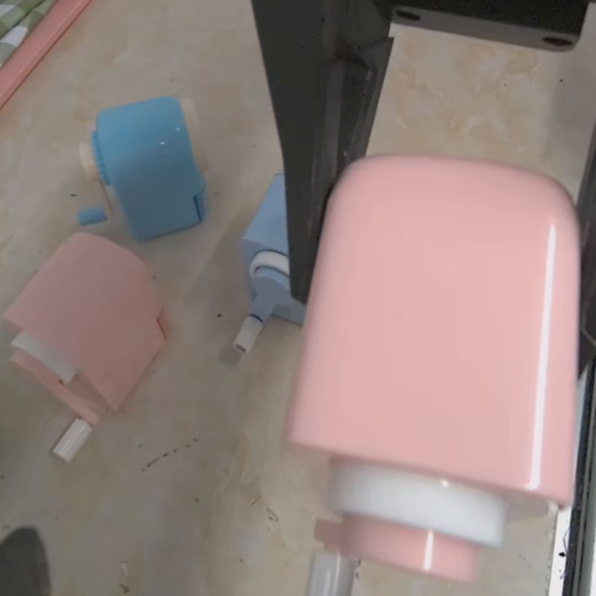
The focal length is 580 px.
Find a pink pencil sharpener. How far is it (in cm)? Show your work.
Position in the image: (438, 371)
Opposite edges: (291, 402), (576, 407)
Apparent size = √((576 − 291)² + (407 − 402)²) = 285 px
Actual size ≈ 4.8 cm
Depth = focal length × actual size ÷ apparent size = 580 × 4.8 ÷ 285 = 9.8 cm
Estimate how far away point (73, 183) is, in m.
0.439
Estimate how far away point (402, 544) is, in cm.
9.5
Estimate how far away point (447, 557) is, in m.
0.094
